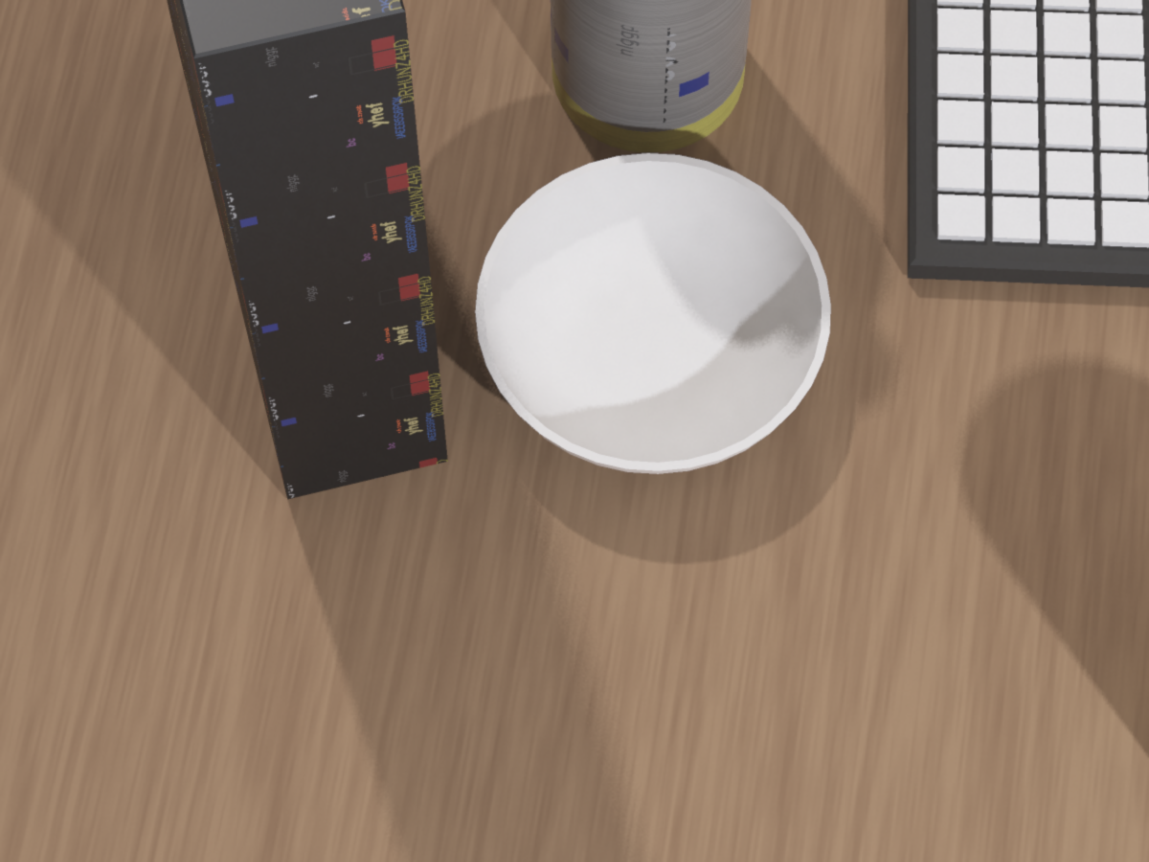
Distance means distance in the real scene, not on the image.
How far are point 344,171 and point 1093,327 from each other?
32.8 cm

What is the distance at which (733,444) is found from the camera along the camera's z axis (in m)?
1.05

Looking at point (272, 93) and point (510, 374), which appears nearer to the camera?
point (272, 93)

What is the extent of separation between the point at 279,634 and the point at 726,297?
0.20m

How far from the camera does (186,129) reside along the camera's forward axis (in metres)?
1.14

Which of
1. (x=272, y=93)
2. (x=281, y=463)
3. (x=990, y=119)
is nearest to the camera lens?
(x=272, y=93)

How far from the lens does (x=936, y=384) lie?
109.8 cm

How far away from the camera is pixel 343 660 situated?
105.6 centimetres

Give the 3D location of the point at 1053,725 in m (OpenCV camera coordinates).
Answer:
(0.157, 0.097, 1.046)

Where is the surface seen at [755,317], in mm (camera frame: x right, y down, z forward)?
(63, -39, 1101)

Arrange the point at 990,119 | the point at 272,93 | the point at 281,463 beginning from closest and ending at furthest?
the point at 272,93, the point at 281,463, the point at 990,119

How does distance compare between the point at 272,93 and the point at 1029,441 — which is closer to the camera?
the point at 272,93

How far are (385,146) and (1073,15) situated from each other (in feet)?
1.15

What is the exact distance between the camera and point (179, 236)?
1.12 meters

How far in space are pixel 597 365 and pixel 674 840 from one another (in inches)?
6.71

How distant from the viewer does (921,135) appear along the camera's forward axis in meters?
1.12

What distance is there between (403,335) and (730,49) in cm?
18.1

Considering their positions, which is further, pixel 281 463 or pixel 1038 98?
pixel 1038 98

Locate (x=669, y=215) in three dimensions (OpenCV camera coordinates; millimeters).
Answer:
(33, -75, 1111)

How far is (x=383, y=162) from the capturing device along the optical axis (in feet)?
2.93

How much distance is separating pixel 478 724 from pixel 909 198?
0.796 feet

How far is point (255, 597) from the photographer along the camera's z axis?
3.497 feet

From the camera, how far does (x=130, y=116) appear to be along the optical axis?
1143 mm
